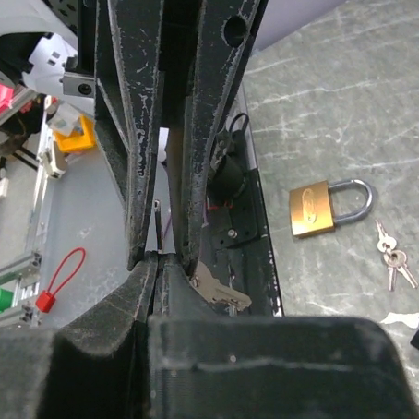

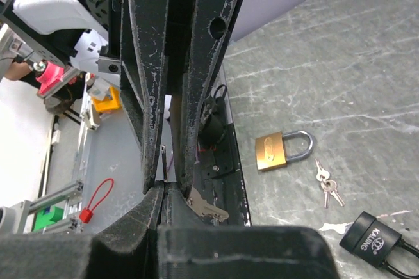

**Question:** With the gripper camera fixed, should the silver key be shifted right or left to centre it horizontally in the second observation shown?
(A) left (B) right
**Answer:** (A) left

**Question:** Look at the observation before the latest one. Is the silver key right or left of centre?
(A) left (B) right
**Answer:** (B) right

